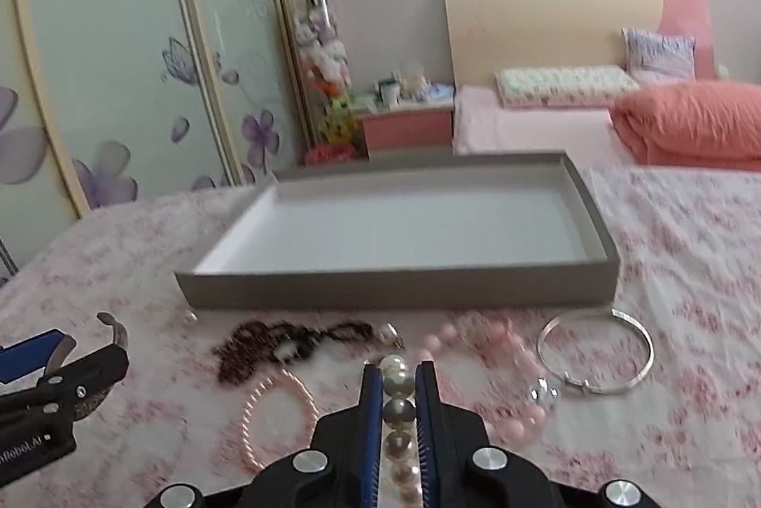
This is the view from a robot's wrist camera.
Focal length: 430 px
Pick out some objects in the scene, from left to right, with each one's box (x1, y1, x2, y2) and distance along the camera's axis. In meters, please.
1. white tray: [177, 154, 619, 309]; 0.348 m
2. pink nightstand: [355, 99, 454, 159]; 1.985 m
3. pink bead bracelet: [416, 313, 550, 446]; 0.247 m
4. floral pillow: [496, 65, 638, 108]; 1.610 m
5. floral pillow: [623, 28, 696, 84]; 1.688 m

